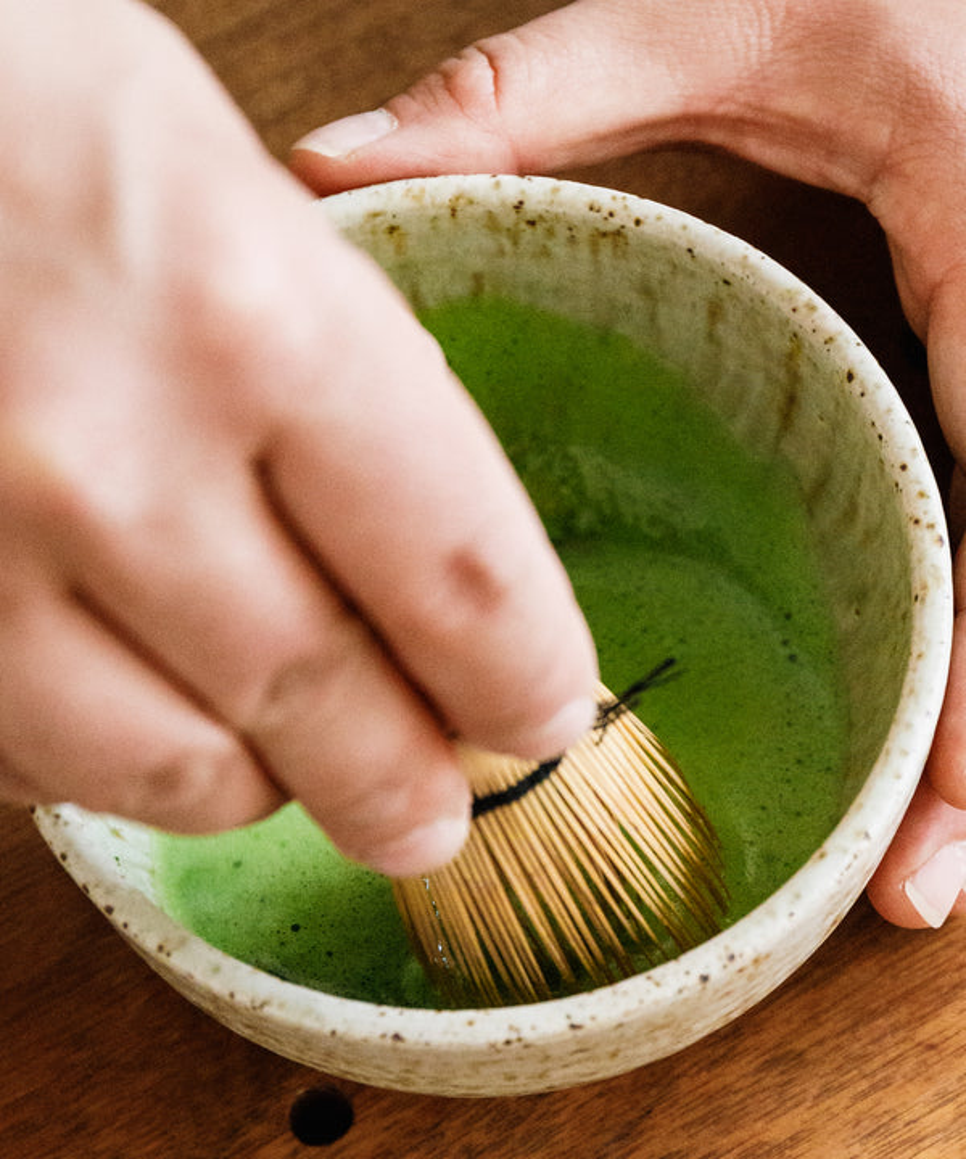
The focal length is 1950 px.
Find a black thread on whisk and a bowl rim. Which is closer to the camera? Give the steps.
Black thread on whisk: pixel (599, 728), depth ≈ 27.1 cm
Bowl rim: pixel (775, 908), depth ≈ 23.2 cm
Compare the depths: 23.2 < 27.1
Closer to the camera: bowl rim
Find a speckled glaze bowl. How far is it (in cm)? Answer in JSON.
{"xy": [868, 583], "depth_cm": 27.8}
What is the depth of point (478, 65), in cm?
32.8
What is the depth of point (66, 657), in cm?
18.9
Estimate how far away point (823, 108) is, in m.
0.344
